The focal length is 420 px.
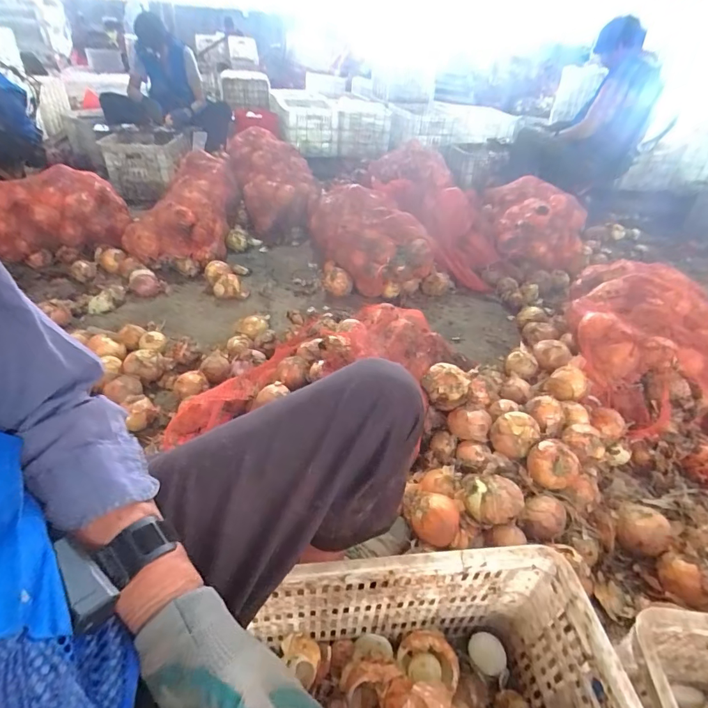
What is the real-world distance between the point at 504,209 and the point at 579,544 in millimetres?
1367

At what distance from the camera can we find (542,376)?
1.077 meters

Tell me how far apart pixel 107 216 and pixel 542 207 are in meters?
1.639

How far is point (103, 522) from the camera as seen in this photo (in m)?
0.344

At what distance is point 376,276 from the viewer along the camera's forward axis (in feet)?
4.646

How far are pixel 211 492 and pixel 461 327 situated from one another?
1.182 meters

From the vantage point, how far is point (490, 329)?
1.451 meters

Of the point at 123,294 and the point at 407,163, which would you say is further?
the point at 407,163

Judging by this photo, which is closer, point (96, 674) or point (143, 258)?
point (96, 674)

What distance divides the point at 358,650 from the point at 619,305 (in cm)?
105.6

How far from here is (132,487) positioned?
0.370 m

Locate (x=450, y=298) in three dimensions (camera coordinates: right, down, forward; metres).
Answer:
(0.363, -0.207, 1.556)

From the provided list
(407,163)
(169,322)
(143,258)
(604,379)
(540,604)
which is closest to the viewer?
(540,604)

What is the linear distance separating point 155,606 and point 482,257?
1577 mm

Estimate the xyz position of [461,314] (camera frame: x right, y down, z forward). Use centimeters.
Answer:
(38.7, -14.5, 150.3)

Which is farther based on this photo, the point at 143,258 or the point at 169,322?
the point at 143,258

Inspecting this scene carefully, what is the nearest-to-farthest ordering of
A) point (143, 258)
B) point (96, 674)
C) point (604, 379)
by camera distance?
point (96, 674), point (604, 379), point (143, 258)

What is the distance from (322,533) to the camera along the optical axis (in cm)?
59.2

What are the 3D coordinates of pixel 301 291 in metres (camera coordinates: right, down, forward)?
(-0.200, -0.236, 1.575)

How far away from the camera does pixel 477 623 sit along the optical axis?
2.277 feet

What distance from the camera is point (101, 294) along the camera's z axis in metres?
1.384

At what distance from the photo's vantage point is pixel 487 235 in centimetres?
165.3

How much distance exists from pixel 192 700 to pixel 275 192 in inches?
71.38
